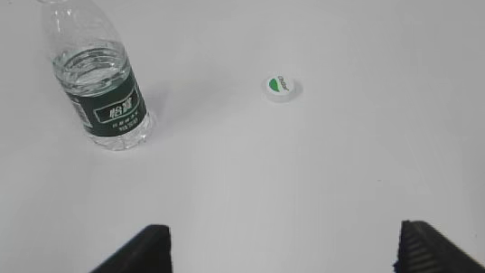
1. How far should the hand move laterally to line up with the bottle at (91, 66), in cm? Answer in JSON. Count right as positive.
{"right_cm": -14.9}
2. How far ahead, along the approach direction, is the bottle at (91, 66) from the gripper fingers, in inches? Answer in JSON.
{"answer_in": 10.1}
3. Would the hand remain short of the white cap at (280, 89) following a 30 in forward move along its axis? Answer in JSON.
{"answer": false}
